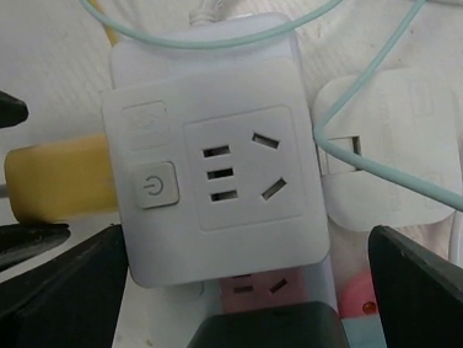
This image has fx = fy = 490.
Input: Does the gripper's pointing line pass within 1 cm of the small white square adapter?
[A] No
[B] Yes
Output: [A] No
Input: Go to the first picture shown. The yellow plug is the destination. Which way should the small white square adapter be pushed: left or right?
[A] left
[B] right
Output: [A] left
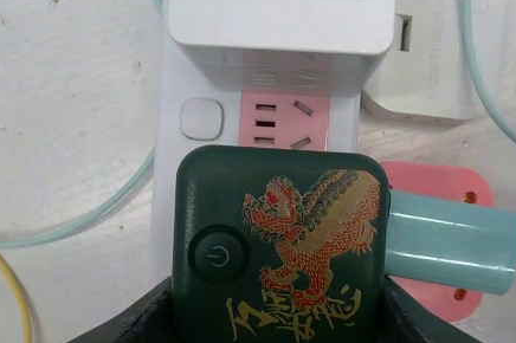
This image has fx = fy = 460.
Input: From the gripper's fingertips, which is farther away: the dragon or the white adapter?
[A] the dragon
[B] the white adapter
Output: [B] the white adapter
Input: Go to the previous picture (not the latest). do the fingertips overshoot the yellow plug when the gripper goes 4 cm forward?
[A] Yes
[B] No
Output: [A] Yes
